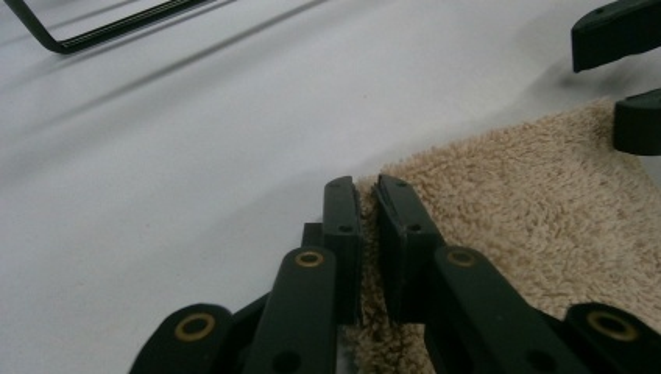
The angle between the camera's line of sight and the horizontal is 64 deg.
